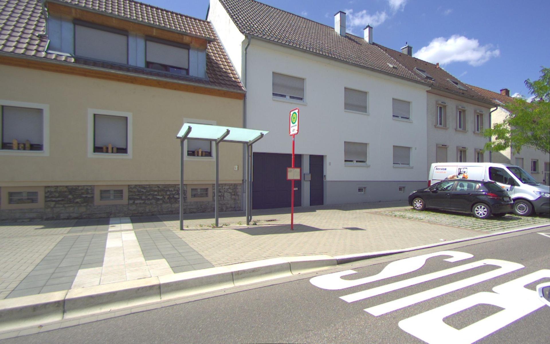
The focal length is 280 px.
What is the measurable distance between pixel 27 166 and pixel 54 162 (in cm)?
68

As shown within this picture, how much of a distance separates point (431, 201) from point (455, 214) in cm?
105

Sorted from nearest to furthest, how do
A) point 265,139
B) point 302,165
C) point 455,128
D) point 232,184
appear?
point 232,184 < point 265,139 < point 302,165 < point 455,128

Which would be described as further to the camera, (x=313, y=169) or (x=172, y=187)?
(x=313, y=169)

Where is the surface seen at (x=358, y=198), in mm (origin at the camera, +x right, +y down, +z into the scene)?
(4628, 1309, 15984)

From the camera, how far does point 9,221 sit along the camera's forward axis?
28.1 feet

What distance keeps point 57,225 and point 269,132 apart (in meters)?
8.54

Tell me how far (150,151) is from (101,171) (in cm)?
169

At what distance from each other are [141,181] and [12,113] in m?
4.14

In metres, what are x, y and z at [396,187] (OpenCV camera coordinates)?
(7.49, 0.82, 17.62)

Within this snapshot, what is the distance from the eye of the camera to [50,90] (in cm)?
899

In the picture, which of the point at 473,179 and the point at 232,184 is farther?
the point at 473,179

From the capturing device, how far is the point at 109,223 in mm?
9306

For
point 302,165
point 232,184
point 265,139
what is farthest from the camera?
point 302,165

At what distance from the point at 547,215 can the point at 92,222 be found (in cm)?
1795

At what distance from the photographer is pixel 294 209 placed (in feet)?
44.0

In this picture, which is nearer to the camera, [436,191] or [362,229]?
[362,229]

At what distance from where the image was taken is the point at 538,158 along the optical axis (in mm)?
29047

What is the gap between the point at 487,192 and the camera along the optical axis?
35.7 feet

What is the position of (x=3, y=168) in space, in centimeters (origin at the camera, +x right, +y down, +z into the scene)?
(-819, -17, 845)

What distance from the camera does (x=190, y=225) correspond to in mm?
9017

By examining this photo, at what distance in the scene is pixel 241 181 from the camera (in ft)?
40.6

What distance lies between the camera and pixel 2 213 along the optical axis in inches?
335
